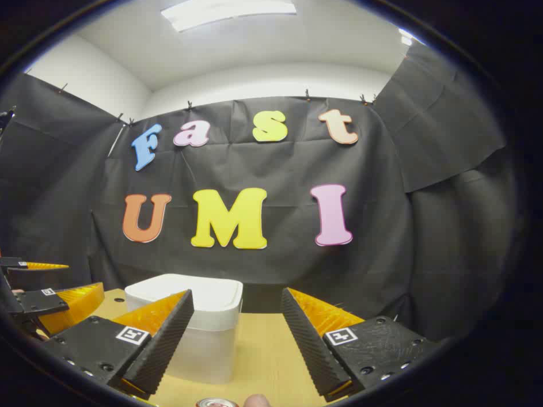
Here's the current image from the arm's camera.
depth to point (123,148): 94.8 centimetres
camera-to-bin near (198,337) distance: 19.3 centimetres
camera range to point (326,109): 93.9 centimetres
